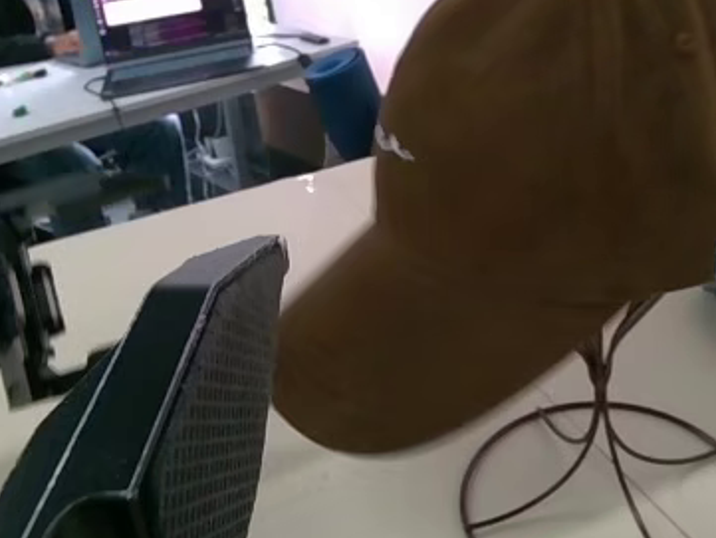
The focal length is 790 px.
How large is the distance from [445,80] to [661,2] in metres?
0.078

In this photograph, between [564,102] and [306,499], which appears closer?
[564,102]

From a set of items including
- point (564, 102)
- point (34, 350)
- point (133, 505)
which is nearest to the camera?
point (133, 505)

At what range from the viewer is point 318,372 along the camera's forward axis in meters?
0.311

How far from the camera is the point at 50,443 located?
6.4cm

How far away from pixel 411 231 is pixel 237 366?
8.66 inches

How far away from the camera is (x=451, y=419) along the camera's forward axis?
30.5 centimetres

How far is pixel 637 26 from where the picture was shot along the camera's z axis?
10.05 inches

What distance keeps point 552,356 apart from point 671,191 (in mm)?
76

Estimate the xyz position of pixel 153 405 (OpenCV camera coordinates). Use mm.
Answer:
(-16, 11, 65)

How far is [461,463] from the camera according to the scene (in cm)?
46.9

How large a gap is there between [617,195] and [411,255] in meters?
0.079

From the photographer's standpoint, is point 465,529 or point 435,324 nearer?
point 435,324

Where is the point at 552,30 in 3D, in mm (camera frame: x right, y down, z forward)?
(67, -82, 262)

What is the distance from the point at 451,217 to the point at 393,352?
0.057 meters

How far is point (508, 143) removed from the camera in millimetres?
270

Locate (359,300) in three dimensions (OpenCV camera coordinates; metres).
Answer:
(0.001, 0.012, 0.310)

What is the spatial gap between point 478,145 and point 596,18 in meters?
0.058

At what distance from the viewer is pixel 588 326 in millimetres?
292

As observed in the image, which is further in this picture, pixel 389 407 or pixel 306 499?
pixel 306 499

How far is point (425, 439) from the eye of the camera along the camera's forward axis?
30.8 centimetres

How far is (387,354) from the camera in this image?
305mm

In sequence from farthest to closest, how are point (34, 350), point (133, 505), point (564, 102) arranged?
1. point (34, 350)
2. point (564, 102)
3. point (133, 505)
